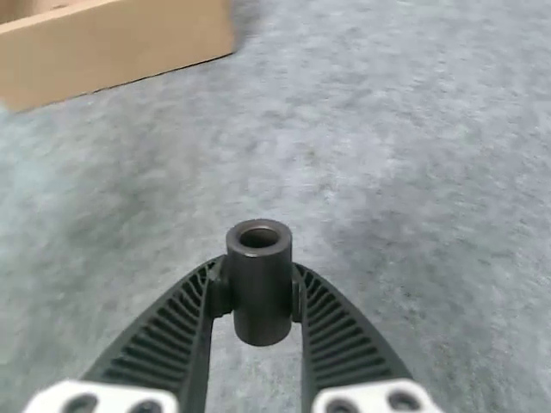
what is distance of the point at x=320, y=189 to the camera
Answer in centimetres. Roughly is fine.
~25 cm
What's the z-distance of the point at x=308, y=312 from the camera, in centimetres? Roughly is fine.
~10 cm
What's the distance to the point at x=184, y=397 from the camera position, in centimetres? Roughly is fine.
~7 cm
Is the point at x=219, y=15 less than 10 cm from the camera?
no
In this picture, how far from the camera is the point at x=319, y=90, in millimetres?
~287 mm
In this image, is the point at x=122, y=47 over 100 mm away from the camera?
yes
